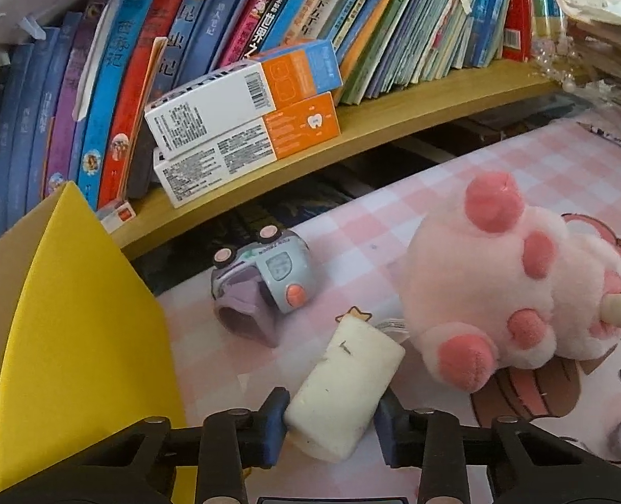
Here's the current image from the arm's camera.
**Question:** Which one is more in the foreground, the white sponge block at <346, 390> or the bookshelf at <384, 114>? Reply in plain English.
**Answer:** Looks like the white sponge block.

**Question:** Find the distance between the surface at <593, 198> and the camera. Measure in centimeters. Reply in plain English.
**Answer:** About 23.0 cm.

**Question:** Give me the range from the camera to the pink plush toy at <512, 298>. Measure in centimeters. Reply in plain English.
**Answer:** I'd estimate 12.4 cm.

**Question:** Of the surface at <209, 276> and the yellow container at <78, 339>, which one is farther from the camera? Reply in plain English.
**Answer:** My answer is the surface at <209, 276>.

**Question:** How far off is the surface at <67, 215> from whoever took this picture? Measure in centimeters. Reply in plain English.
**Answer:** Roughly 16.6 cm.

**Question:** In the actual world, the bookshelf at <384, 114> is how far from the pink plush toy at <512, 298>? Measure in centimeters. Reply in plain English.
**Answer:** Straight line: 23.8 cm.

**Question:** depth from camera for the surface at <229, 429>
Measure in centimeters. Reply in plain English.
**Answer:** Roughly 8.8 cm.

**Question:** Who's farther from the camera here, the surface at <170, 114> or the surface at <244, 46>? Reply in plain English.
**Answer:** The more distant is the surface at <244, 46>.

